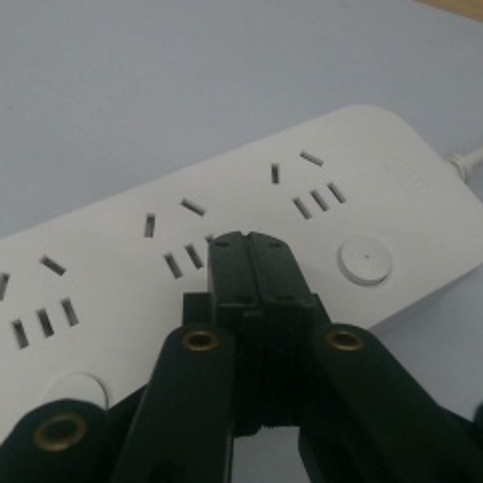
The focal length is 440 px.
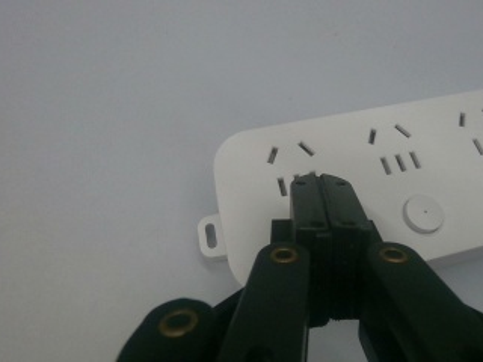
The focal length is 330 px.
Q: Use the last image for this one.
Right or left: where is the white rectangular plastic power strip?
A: Right
